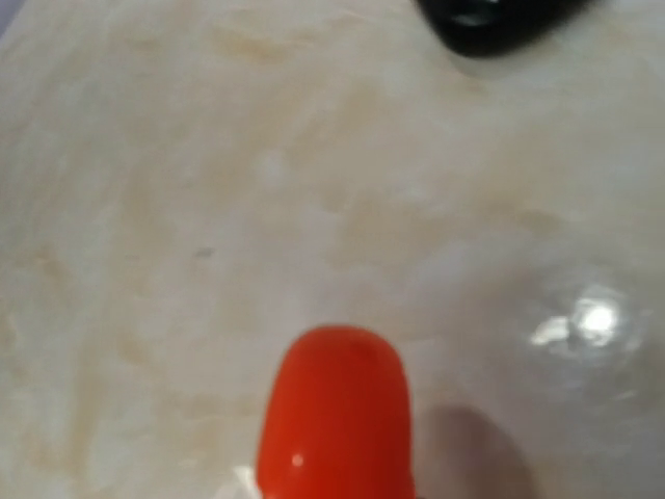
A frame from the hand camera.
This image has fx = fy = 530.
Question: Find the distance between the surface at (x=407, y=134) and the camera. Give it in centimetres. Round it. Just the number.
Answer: 15

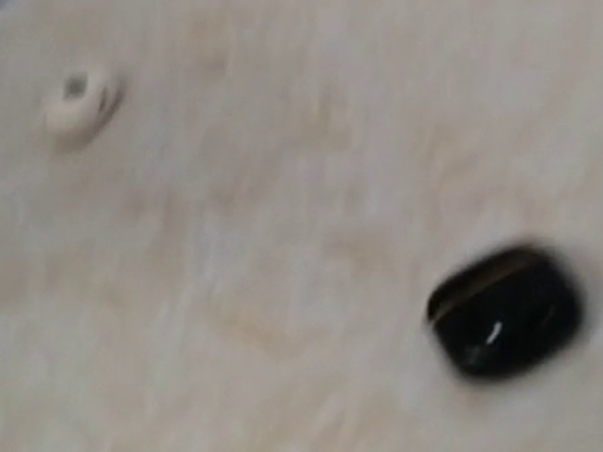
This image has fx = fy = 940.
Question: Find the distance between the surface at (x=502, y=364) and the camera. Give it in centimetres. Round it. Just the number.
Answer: 32

